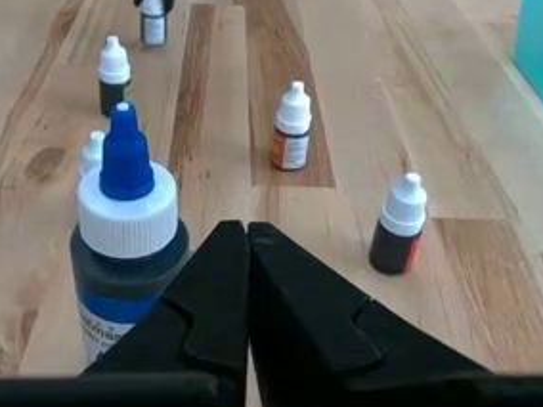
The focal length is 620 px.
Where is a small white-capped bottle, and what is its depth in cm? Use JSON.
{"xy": [293, 119], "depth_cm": 31.7}
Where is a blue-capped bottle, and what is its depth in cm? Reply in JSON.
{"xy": [129, 235], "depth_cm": 16.5}
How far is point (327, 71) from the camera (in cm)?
42.6
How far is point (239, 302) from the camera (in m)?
0.073
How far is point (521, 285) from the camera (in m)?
0.271
